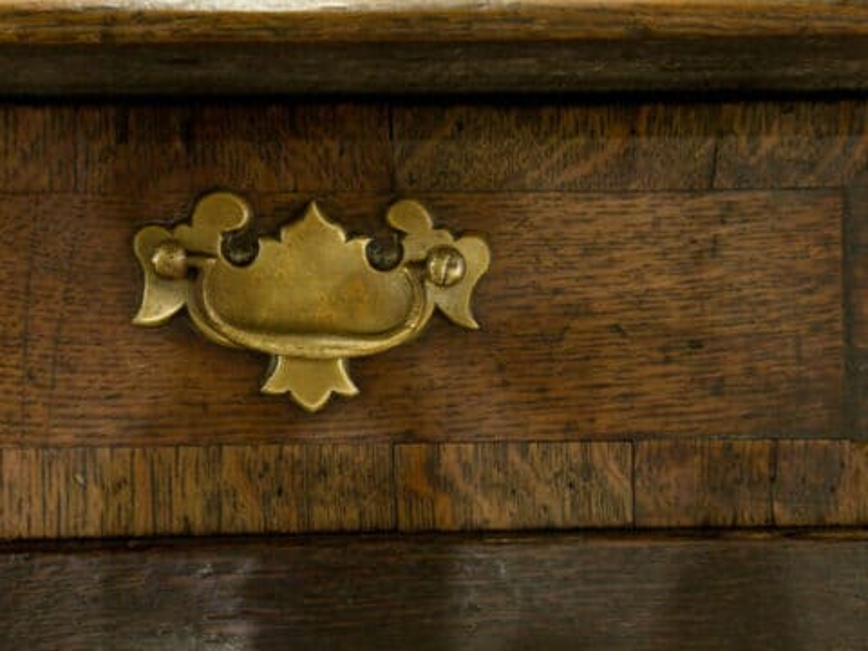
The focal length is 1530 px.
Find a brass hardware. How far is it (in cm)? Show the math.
Position in the image: (308, 290)
Opposite edges: (145, 286), (471, 293)
Span in pixels = sqrt((471 - 145)**2 + (293 - 286)**2) = 326 px
True span ~ 8.8 cm
Depth = focal length * true span / span in pixels = 1530 * 8.8 / 326 = 41.3 cm
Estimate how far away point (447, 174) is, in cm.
42.0
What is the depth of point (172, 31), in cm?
36.4
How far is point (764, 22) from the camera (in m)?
0.369
